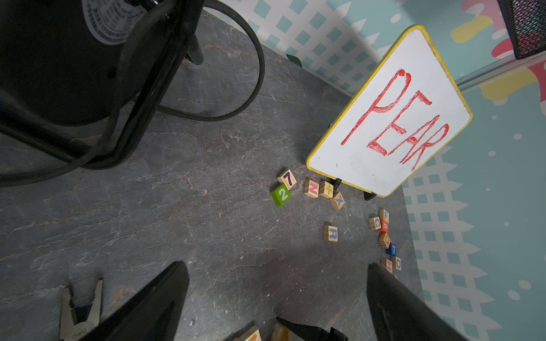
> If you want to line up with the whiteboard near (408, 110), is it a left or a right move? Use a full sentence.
For alignment with the whiteboard, the direction of travel is right.
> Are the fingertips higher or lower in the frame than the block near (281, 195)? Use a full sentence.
The fingertips are lower in the frame.
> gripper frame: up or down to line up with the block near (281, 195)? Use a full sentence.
In the tool frame, pointing straight at the block near (281, 195) requires the gripper to move down.
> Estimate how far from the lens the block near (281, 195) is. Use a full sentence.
Seen from the camera, the block near (281, 195) lies at a depth of 35.8 cm.
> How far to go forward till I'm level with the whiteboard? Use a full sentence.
Only counting the approach direction, the whiteboard is forward of the fingertip plane by 32.4 cm.
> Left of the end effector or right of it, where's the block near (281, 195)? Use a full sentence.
Aligning the TCP with the block near (281, 195) requires a shift to the right.
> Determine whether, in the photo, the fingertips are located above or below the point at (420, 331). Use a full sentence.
The fingertips appear above the point at (420, 331) in the photo.
